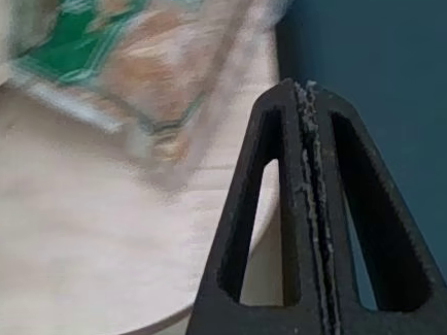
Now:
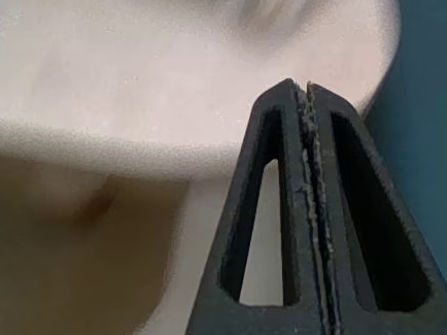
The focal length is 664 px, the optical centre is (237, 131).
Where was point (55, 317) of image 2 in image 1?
hidden
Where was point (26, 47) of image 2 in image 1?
out of view
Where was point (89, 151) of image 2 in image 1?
out of view
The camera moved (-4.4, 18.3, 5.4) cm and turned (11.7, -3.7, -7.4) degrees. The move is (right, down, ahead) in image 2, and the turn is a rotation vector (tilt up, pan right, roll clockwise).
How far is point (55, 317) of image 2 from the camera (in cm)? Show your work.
Same point in image 1: hidden, so can't triangulate
Depth ≈ 100.7 cm
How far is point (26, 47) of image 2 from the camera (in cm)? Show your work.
Same point in image 1: out of view, so can't triangulate
Depth ≈ 36.1 cm
